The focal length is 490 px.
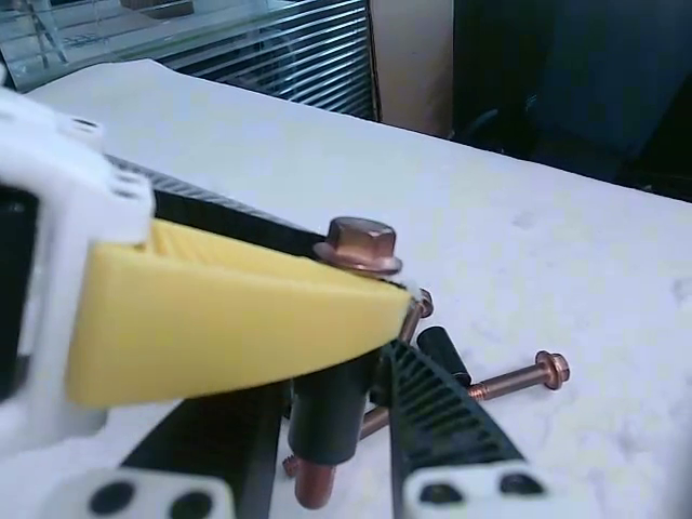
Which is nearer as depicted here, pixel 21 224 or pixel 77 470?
pixel 21 224

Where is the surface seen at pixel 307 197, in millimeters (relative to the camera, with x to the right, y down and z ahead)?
(-44, -56, 432)

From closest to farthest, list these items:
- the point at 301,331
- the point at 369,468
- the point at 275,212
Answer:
the point at 301,331
the point at 369,468
the point at 275,212

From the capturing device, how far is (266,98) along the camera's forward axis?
0.655 m

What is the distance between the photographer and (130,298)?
69mm

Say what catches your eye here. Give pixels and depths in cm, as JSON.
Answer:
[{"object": "black cylindrical sleeve", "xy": [325, 427], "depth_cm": 12.3}, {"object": "copper-coloured flanged bolt", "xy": [362, 247], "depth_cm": 11.6}]

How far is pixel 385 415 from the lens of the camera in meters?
0.234

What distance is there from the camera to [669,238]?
0.366 meters

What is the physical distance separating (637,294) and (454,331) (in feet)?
0.413

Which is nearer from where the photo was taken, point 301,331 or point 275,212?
point 301,331

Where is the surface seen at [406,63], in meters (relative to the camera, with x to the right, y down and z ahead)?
(0.111, -0.446, 1.109)

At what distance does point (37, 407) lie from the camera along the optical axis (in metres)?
0.069

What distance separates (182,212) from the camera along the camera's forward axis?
0.415 feet

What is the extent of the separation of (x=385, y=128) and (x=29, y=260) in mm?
523

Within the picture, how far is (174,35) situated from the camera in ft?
2.785

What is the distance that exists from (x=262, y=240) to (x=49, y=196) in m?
0.069

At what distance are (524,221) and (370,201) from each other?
0.421ft

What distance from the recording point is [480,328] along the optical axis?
295mm
